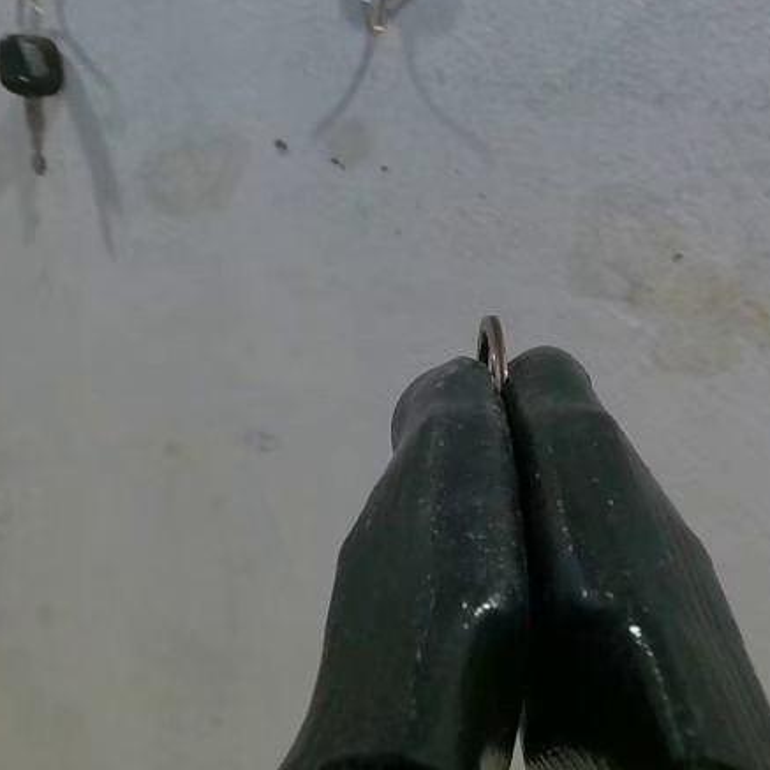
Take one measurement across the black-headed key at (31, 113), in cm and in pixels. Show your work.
Actual span ≈ 8.7 cm
Endpoints: (31, 36), (31, 166)
Span in the image = 166 − 36 = 130 px
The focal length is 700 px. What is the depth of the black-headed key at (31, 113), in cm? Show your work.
Depth = focal length × actual span ÷ span in the image = 700 × 8.7 ÷ 130 = 46.8 cm
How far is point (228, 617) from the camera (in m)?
0.524
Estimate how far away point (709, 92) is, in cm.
32.0
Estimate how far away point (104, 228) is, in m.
0.467
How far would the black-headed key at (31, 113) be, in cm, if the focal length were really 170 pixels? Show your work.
Depth = focal length × actual span ÷ span in the image = 170 × 8.7 ÷ 130 = 11.4 cm
